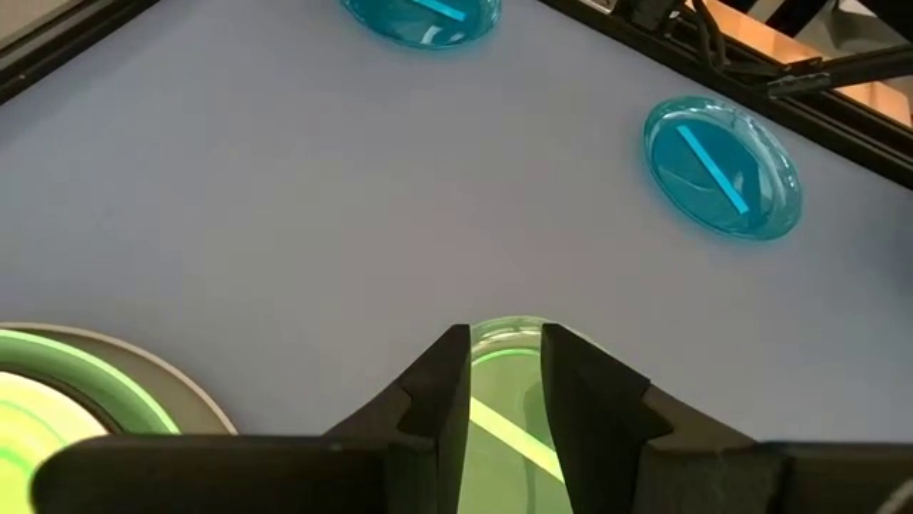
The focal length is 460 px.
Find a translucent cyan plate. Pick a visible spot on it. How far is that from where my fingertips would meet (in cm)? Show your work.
Where the fingertips would meet: pixel (503, 342), depth ≈ 11.0 cm
Translucent cyan plate: pixel (718, 162), depth ≈ 42.0 cm
Ahead = object depth − fingertip depth = 42.0 − 11.0 = 31.0 cm
Right of the fingertips ≈ 22.6 cm
Down from the fingertips ≈ -11.0 cm
Straight-line distance = √(ahead² + right² + down²) = √(31.0² + 22.6² + (-11.0)²) = 39.9 cm
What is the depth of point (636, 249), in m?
0.360
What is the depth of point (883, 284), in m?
0.404
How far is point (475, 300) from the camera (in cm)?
30.9
